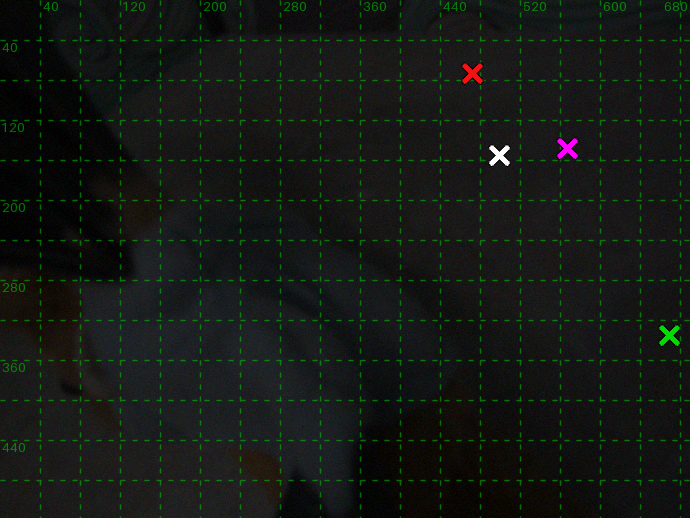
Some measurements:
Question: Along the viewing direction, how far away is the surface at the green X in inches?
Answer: 6.3

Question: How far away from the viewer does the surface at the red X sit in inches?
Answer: 13.4

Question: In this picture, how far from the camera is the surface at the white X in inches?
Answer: 10.1

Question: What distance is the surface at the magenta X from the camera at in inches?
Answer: 9.7

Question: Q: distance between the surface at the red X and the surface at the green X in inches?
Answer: 11.8

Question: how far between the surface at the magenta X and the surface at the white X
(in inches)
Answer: 2.0

